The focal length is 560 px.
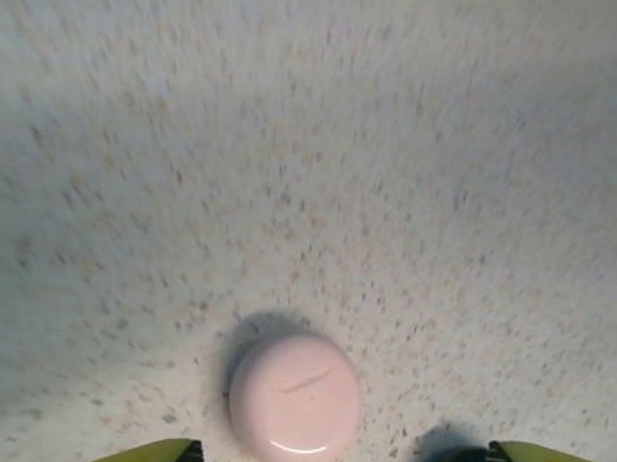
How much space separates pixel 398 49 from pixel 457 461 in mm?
206

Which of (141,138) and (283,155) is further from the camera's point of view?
(283,155)

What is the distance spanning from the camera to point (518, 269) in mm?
292

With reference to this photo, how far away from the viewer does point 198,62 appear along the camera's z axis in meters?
0.236

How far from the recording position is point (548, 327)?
0.951 ft

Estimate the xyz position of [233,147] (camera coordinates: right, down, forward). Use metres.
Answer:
(-0.030, -0.034, 0.231)

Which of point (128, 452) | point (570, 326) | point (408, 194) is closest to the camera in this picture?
point (128, 452)

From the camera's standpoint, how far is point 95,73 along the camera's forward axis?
0.213 m

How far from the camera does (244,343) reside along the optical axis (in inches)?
8.15

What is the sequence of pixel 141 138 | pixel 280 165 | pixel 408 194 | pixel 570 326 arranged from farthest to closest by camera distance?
pixel 570 326
pixel 408 194
pixel 280 165
pixel 141 138

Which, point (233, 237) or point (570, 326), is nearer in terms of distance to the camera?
point (233, 237)

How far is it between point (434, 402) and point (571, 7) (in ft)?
1.056

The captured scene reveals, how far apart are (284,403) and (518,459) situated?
11.9 centimetres

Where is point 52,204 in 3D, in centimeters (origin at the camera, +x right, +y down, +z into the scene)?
(-8.5, -0.9, 19.1)

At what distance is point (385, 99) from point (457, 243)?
0.080 metres

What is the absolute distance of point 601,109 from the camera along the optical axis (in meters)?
0.384

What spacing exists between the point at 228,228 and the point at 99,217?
0.154 feet

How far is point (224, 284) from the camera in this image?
0.691ft

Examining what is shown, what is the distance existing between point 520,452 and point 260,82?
0.663 ft

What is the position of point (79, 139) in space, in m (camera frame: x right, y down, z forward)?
(-0.080, -0.032, 0.202)

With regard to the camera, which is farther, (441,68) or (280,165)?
(441,68)

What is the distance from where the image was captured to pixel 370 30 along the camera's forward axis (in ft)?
0.961

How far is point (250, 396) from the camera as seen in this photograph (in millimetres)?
184
